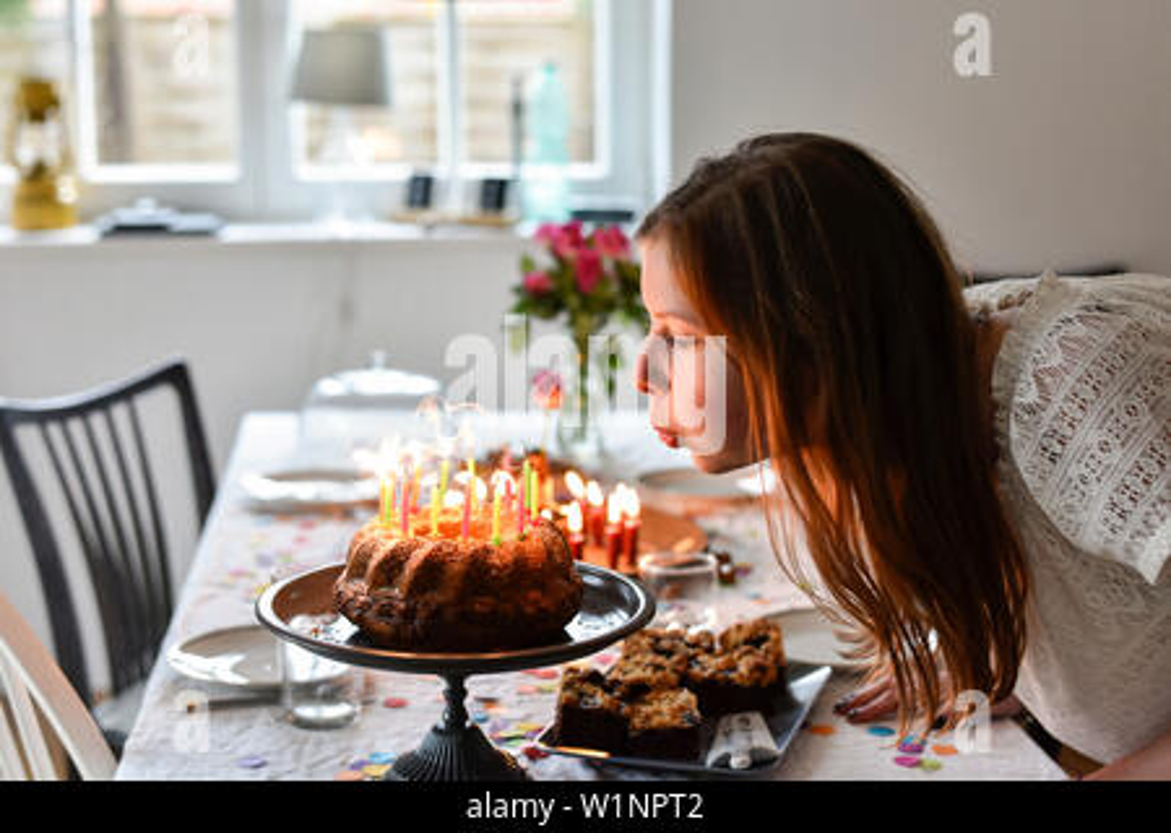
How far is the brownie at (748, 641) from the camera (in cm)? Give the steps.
Edge pixels: (718, 639), (785, 653)
True size ≈ 6.0 cm
Size in the image = √((785 - 718)² + (653 - 639)²) = 68 px
Focal length ≈ 1540 px
Depth = focal length × true size / size in the image = 1540 × 6.0 / 68 = 135.9 cm
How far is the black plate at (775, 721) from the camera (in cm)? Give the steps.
Edge pixels: (539, 747), (832, 670)
True size ≈ 25.3 cm
Size in the image = √((832 - 539)² + (747 - 670)²) = 303 px
Depth = focal length × true size / size in the image = 1540 × 25.3 / 303 = 128.6 cm
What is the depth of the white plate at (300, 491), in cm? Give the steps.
Edge pixels: (240, 493), (378, 488)
True size ≈ 19.3 cm
Size in the image = √((378 - 240)² + (493 - 488)²) = 138 px
Depth = focal length × true size / size in the image = 1540 × 19.3 / 138 = 215.4 cm
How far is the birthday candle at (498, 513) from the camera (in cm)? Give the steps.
Edge pixels: (500, 482), (497, 544)
True size ≈ 4.7 cm
Size in the image = √((500 - 497)² + (544 - 482)²) = 62 px
Depth = focal length × true size / size in the image = 1540 × 4.7 / 62 = 116.7 cm
